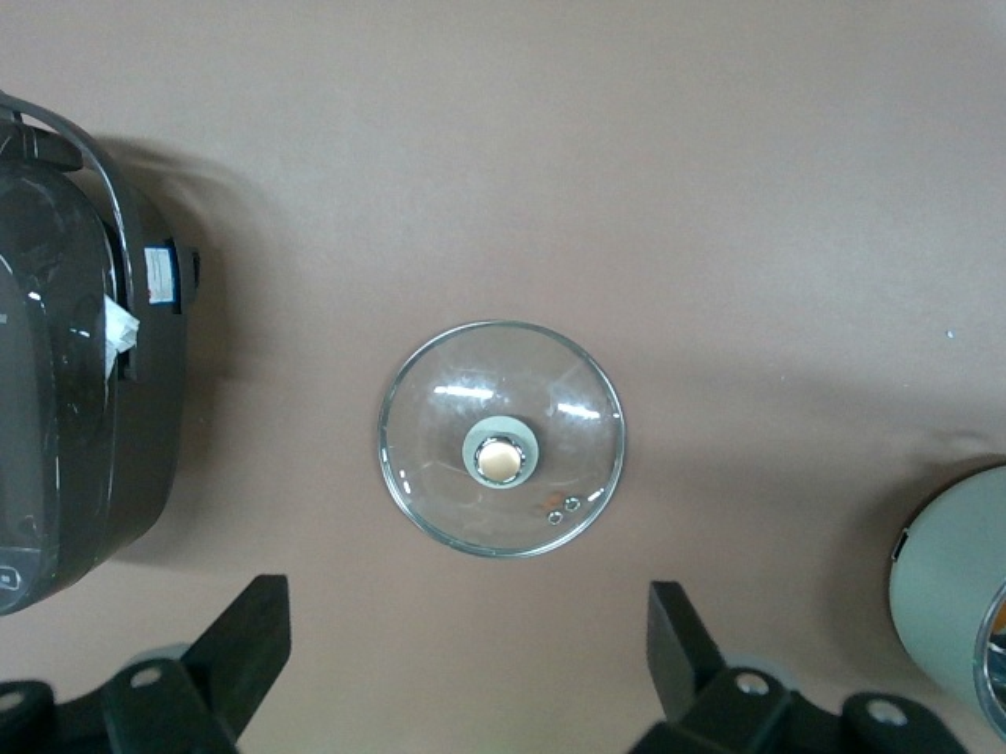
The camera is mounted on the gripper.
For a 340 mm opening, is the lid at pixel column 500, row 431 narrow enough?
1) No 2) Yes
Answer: 2
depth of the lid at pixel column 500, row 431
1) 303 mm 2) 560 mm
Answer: 2
